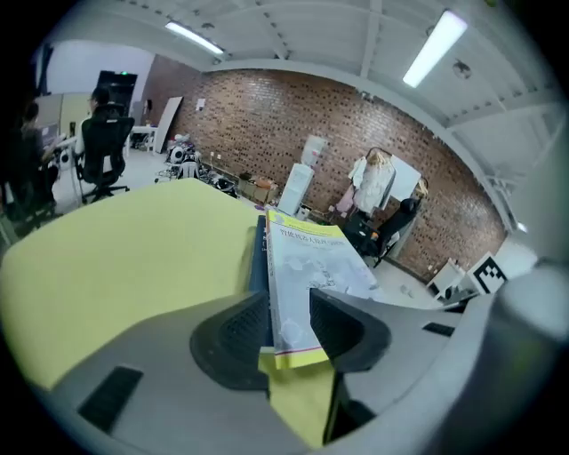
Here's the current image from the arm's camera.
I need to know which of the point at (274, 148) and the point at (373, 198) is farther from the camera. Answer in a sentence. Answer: It would be the point at (274, 148).
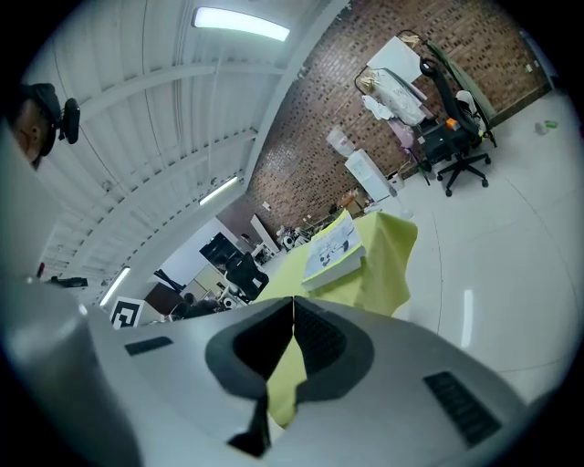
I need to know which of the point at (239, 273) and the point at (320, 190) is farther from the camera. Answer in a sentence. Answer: It would be the point at (320, 190).
